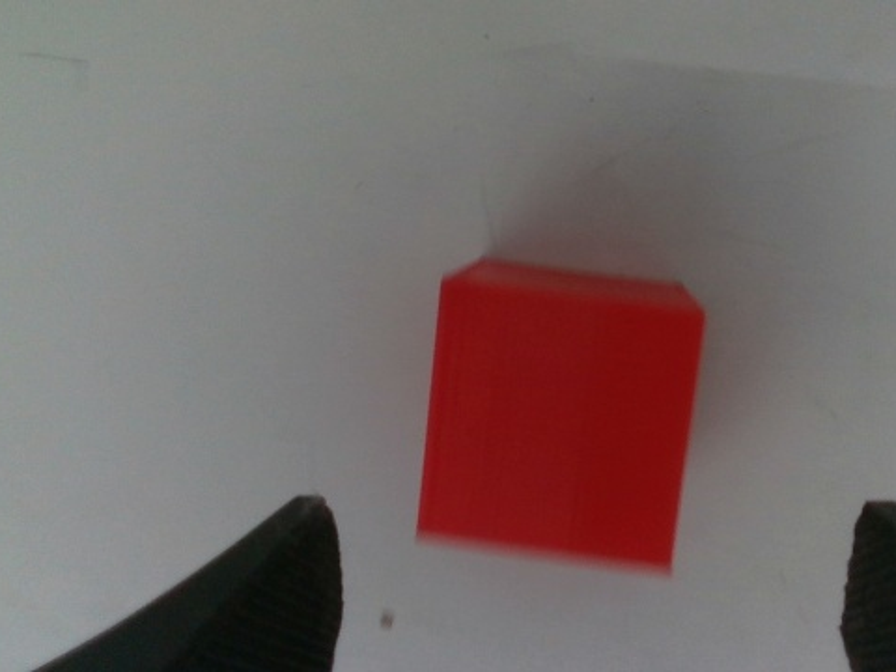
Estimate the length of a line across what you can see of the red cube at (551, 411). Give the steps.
Physical span ≈ 5.1 cm
Edge pixels: (429, 394), (690, 431)
Span in the image = √((690 - 429)² + (431 - 394)²) = 264 px
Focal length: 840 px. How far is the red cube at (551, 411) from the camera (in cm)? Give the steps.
Depth = focal length × physical span / span in the image = 840 × 5.1 / 264 = 16.2 cm
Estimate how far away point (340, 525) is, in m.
0.218
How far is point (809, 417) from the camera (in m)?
0.208
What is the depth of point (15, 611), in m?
0.225
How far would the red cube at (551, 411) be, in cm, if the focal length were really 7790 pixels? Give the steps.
Depth = focal length × physical span / span in the image = 7790 × 5.1 / 264 = 150.5 cm
